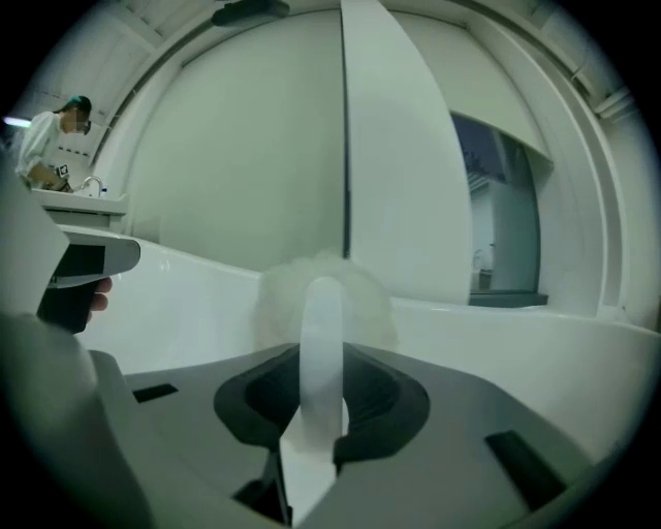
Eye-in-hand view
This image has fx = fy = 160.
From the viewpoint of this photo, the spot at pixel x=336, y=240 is 40 cm away.
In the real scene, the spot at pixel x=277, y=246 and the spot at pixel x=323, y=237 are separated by 13 cm, point to point.
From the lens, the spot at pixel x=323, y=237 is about 41 cm away.
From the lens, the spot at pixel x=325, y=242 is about 41 cm away.
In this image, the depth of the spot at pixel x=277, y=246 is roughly 42 cm.
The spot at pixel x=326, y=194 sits 40 cm from the camera.
